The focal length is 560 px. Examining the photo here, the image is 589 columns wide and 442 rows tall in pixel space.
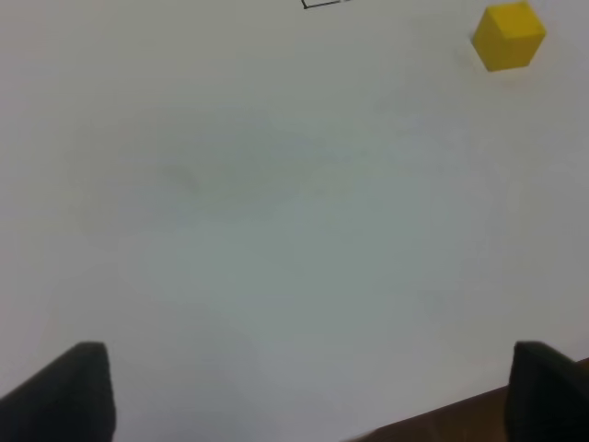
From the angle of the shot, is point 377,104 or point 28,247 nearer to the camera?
point 28,247

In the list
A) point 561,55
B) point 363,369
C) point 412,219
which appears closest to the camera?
point 363,369

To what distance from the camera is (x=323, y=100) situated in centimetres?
45.7

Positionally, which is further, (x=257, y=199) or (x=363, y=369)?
(x=257, y=199)

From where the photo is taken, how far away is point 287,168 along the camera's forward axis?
0.42 meters

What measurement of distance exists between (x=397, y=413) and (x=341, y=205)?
0.484 ft

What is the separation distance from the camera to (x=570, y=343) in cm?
35.5

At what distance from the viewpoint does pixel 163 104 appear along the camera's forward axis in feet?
1.49

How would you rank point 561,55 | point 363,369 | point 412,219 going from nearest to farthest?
point 363,369 < point 412,219 < point 561,55

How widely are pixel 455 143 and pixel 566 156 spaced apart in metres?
0.08

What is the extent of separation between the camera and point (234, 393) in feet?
1.10

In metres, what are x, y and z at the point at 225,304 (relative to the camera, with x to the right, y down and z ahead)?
(-0.045, 0.057, 0.367)

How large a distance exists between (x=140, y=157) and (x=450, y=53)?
10.82 inches

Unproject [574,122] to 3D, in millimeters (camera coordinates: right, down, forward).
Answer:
(219, -75, 441)

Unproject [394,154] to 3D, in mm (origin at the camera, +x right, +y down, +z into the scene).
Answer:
(77, -49, 431)

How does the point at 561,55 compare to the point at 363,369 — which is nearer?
the point at 363,369

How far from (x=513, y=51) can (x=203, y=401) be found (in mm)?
356

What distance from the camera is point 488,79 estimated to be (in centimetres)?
46.6

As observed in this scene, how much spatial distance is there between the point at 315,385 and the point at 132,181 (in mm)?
199

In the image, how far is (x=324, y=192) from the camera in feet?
1.35

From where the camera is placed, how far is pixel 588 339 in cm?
35.7

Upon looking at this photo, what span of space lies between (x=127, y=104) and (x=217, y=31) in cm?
10.9

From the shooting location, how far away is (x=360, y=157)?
42.9 cm
